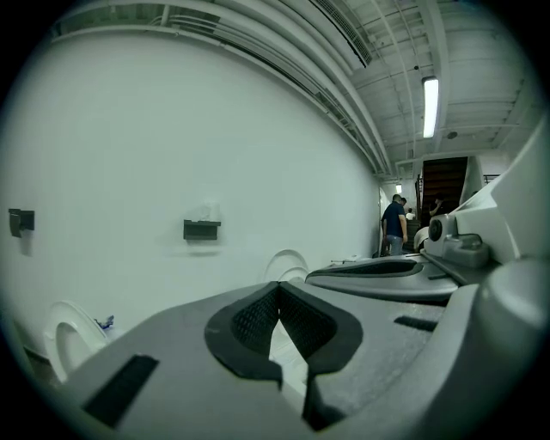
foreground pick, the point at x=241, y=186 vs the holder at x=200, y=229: The holder at x=200, y=229
